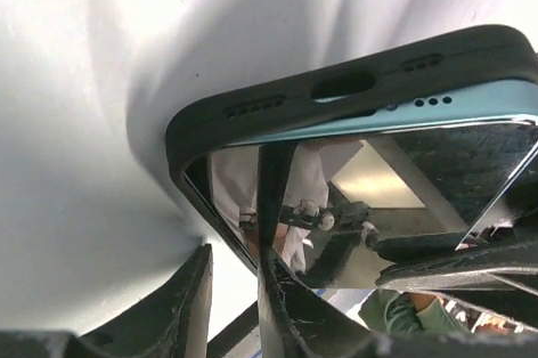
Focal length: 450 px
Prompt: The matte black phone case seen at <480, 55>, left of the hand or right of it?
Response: right

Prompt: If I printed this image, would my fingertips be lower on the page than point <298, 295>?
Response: no

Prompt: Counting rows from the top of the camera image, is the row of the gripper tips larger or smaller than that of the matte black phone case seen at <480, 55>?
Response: larger

